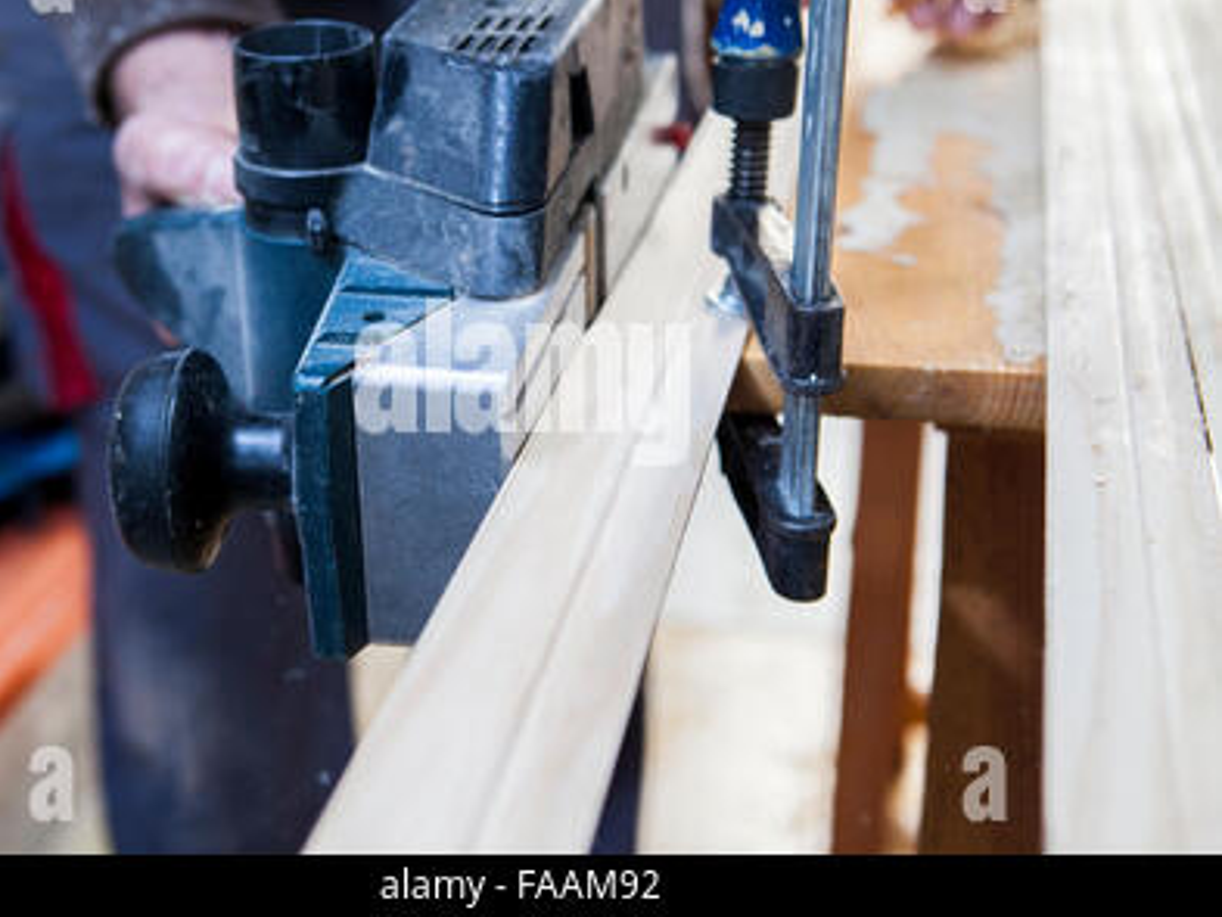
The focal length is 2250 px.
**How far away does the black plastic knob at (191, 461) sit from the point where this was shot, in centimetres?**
55.9 centimetres

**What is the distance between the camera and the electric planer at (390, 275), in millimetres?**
584 millimetres

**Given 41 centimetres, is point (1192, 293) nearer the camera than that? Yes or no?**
no

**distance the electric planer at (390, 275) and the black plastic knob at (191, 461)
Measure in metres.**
0.072 metres

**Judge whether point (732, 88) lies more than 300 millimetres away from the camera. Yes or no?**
yes

